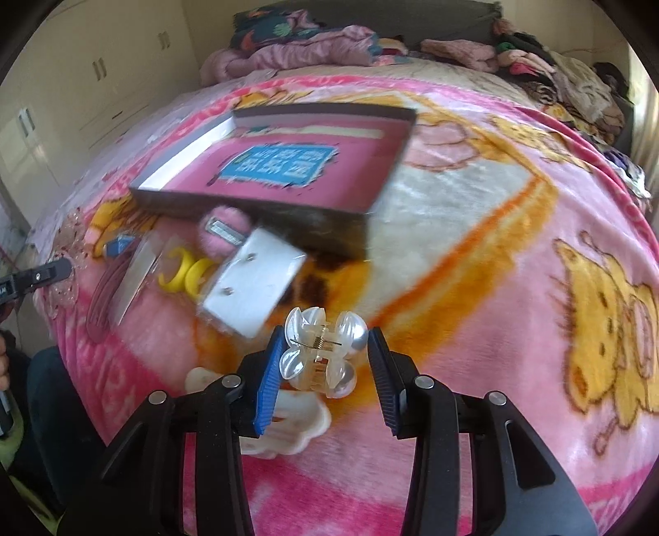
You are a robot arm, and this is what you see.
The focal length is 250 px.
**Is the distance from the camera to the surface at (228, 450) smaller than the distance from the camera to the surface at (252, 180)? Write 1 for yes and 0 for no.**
1

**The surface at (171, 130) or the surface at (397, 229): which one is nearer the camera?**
surface at (397, 229)

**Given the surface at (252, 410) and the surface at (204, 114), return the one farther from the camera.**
surface at (204, 114)

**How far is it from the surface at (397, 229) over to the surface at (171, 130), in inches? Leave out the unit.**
28.8

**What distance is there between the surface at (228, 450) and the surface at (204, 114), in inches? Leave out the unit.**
27.2

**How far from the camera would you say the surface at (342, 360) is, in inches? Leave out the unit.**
4.1

